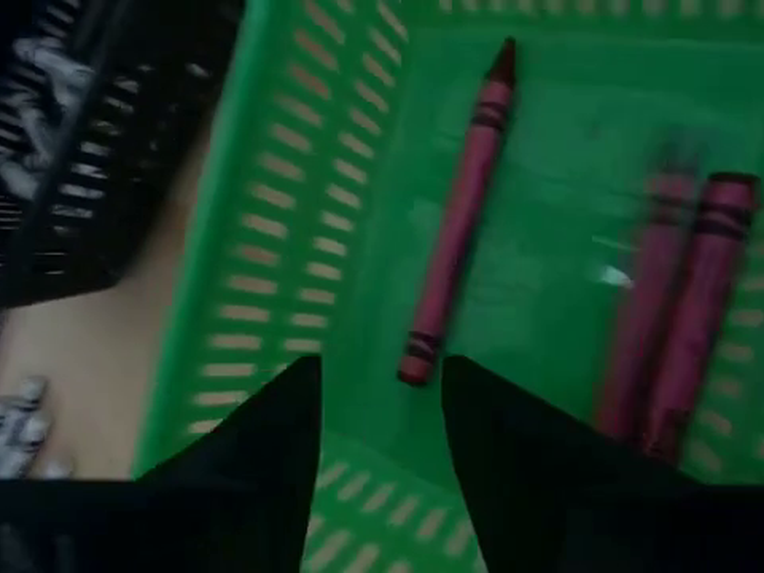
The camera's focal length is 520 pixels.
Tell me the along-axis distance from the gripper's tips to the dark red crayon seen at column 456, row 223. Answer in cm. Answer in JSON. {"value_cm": 3.4}
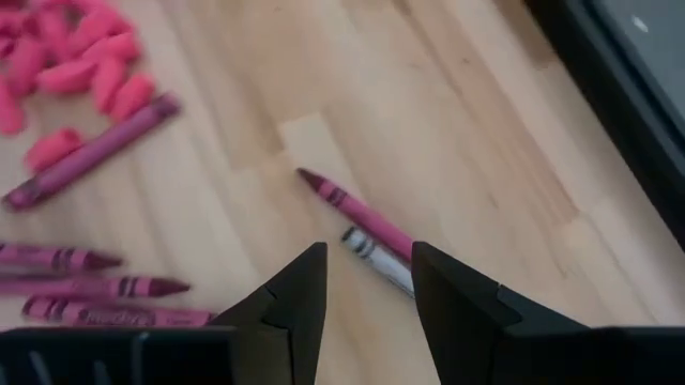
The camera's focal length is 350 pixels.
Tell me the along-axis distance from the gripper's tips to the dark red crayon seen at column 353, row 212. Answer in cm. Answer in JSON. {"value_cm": 4.6}
